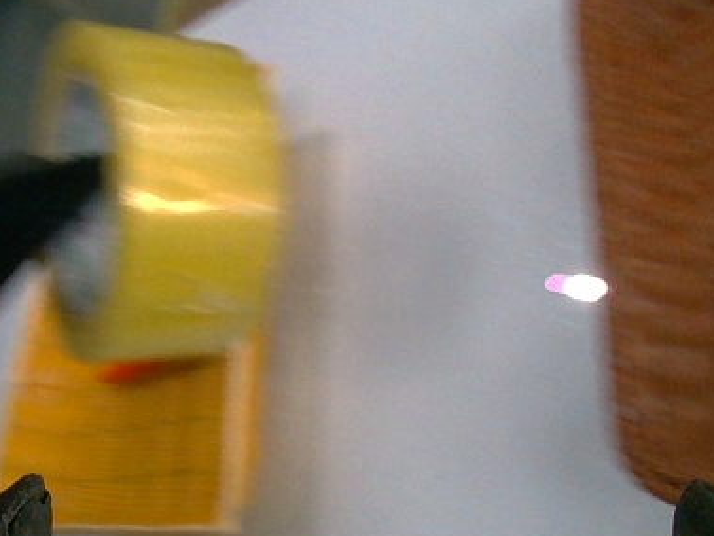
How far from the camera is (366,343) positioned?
0.528m

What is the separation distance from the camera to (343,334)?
54.4cm

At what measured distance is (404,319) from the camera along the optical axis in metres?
0.520

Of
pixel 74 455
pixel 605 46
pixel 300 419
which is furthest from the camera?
pixel 74 455

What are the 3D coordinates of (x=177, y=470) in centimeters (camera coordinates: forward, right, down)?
(55.9, -13.8, 15.5)

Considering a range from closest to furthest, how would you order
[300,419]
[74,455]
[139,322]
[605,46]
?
[139,322] → [605,46] → [300,419] → [74,455]

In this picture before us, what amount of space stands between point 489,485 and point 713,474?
124 mm

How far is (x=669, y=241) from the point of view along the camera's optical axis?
391 mm

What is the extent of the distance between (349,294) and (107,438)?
25.0 cm

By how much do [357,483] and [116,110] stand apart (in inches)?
12.02

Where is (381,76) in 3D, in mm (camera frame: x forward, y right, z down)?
(647, 19, -159)

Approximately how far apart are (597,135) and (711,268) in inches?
3.49

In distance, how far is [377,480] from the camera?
1.548 ft

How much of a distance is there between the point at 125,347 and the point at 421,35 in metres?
0.441

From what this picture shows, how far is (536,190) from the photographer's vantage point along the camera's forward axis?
0.496 m

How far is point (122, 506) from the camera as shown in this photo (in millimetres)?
574

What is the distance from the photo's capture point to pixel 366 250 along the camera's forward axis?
569 millimetres

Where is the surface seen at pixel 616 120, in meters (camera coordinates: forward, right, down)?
(0.405, 0.133, -0.075)

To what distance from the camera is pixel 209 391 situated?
57.9cm

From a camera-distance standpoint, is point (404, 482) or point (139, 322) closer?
point (139, 322)

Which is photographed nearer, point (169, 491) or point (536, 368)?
point (536, 368)

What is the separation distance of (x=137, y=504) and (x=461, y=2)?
474mm
